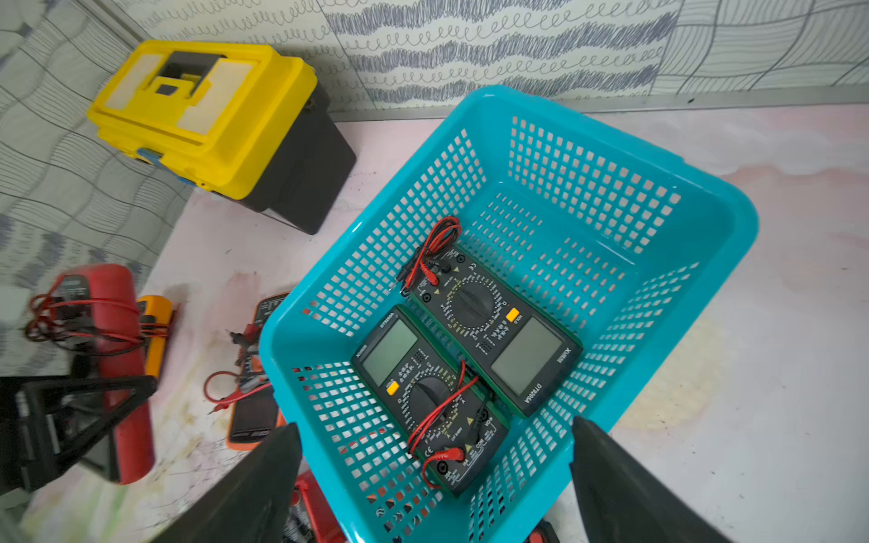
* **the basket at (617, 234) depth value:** 307 millimeters
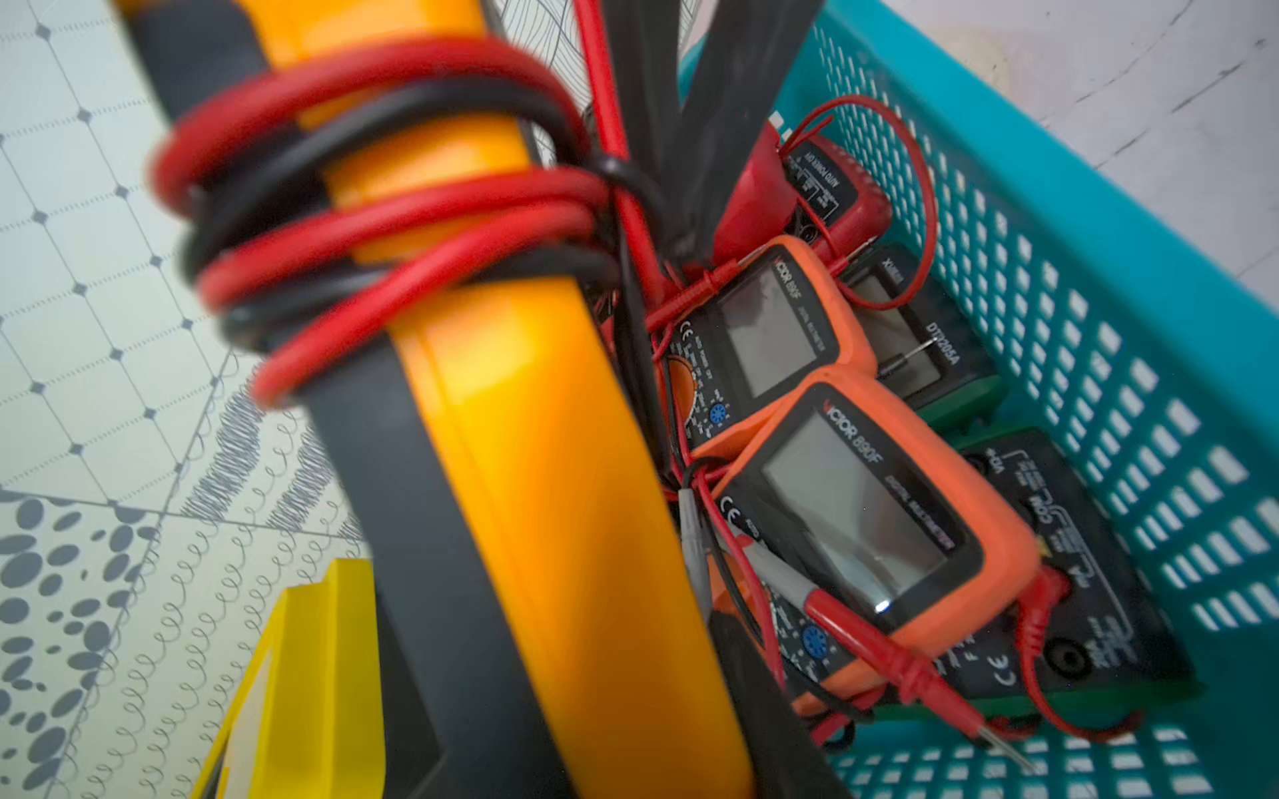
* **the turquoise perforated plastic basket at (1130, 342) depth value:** 100 millimeters
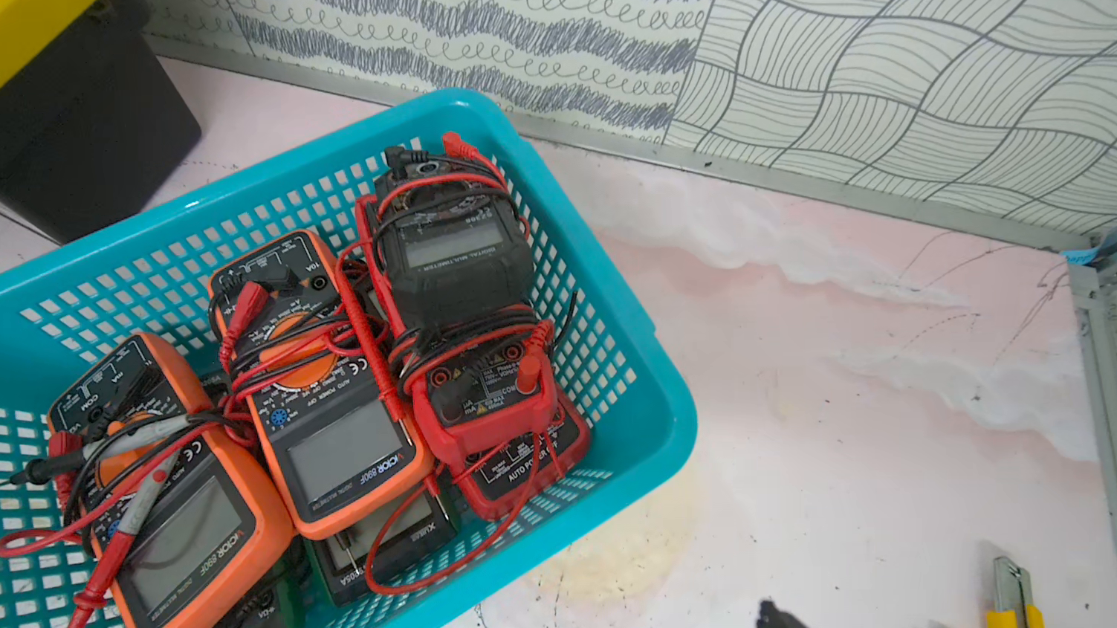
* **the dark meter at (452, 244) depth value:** 235 millimeters
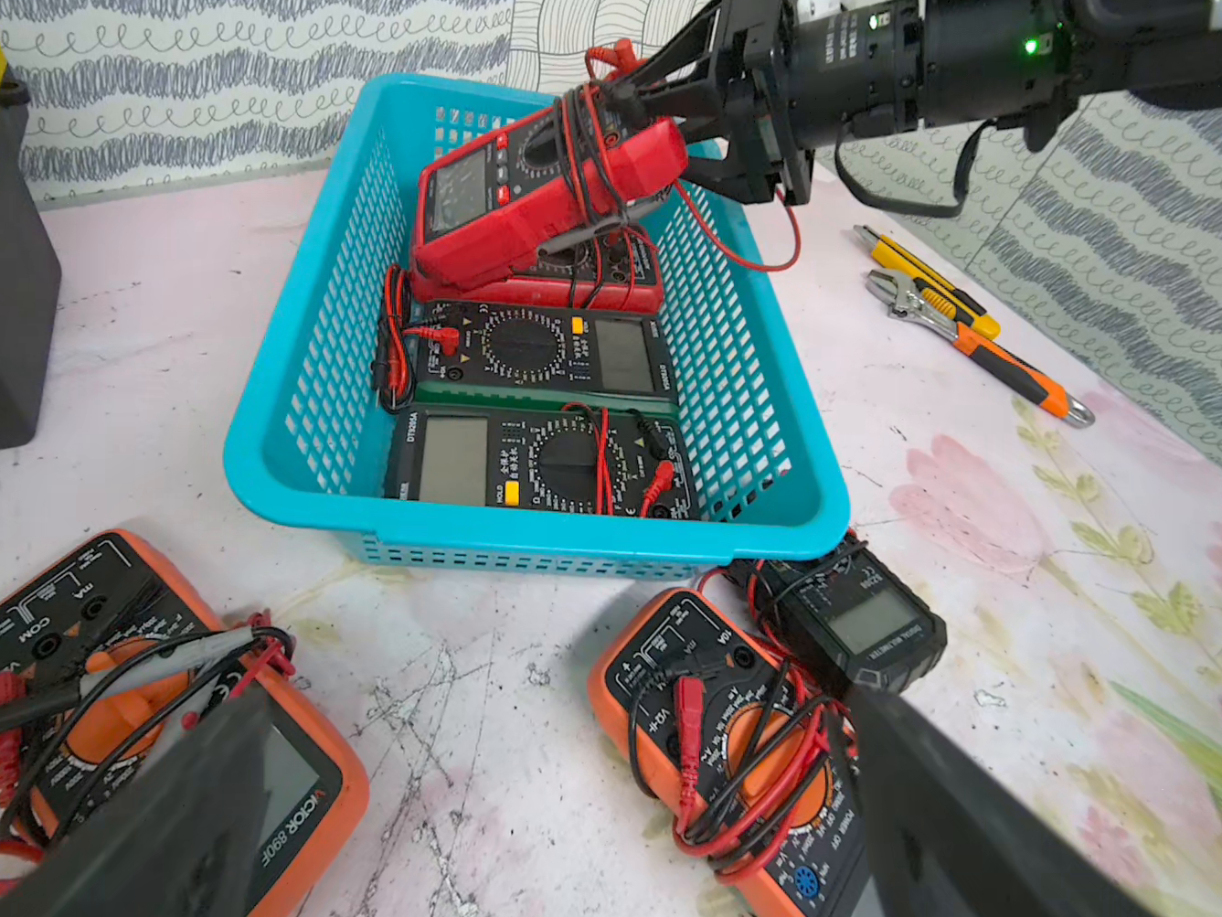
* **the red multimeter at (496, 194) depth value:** 366 millimeters
